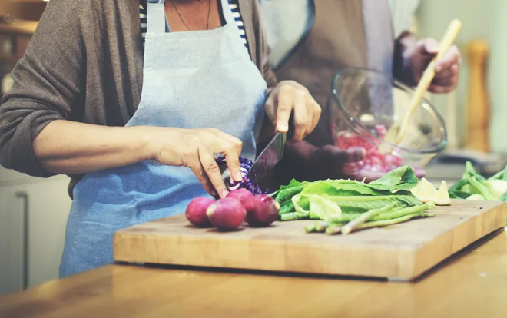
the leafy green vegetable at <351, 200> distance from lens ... 1.42 m
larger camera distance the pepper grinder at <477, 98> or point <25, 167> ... The pepper grinder at <477, 98>
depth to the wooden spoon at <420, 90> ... 1.97 m
